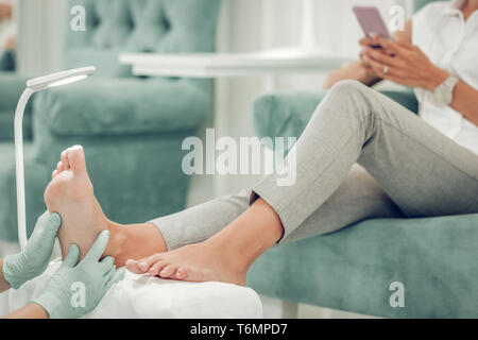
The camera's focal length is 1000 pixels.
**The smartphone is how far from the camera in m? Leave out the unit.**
2.54

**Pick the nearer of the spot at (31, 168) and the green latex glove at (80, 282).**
green latex glove at (80, 282)

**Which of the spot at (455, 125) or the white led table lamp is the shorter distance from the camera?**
white led table lamp

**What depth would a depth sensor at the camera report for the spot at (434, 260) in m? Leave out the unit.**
2.15

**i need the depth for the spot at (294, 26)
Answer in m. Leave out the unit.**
3.78

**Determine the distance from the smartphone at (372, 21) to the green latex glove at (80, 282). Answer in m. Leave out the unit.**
1.09

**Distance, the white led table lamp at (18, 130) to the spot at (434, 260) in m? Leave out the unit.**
0.92

